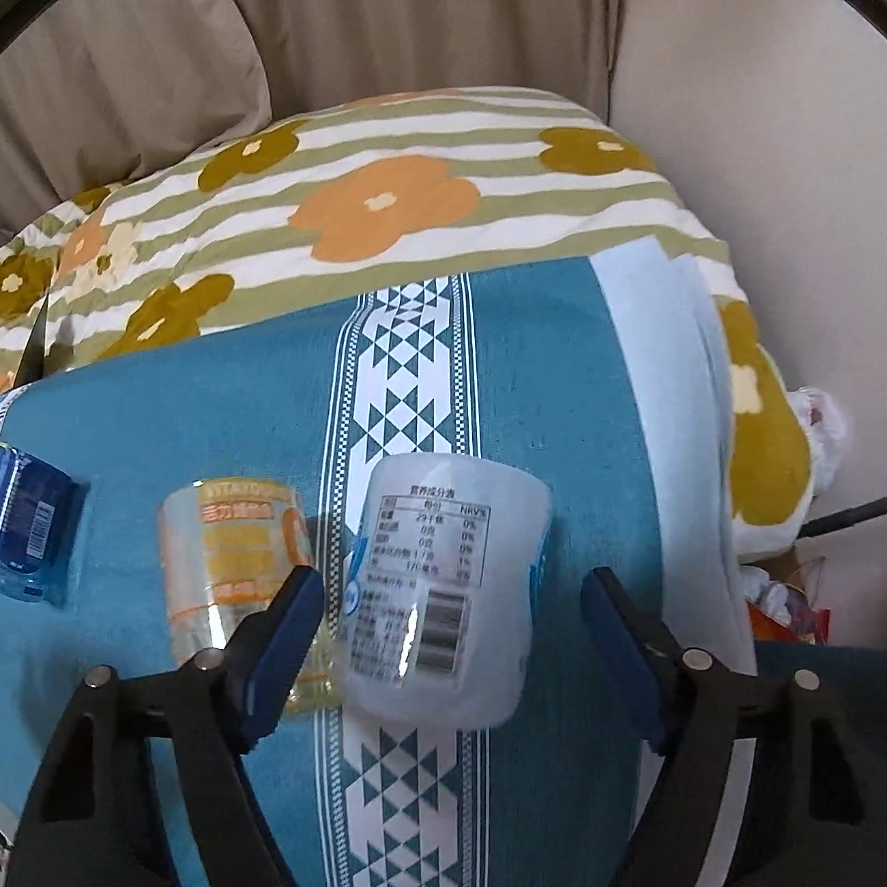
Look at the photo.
**I'd like to know the width of the white cup located at <441, 593>. Use centimetres.**
The white cup located at <441, 593> measures 5.1 cm across.

**What depth does the camera see the yellow-orange cup located at <237, 565> at? Use centimetres.**
The yellow-orange cup located at <237, 565> appears at a camera distance of 11.2 cm.

